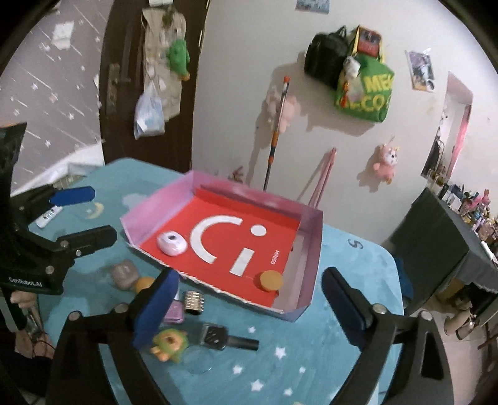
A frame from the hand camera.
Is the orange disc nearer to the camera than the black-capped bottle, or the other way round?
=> The black-capped bottle.
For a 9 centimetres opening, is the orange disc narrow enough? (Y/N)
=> Y.
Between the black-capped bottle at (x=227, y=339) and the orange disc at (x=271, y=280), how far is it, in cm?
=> Roughly 11.8 centimetres.
